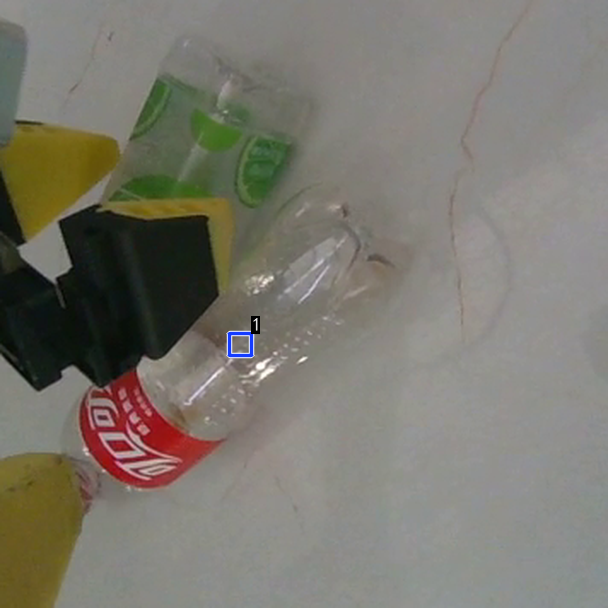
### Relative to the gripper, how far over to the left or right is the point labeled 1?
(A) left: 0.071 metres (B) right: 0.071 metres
(A) left: 0.071 metres

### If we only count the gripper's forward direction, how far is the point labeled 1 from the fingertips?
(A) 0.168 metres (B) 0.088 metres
(A) 0.168 metres

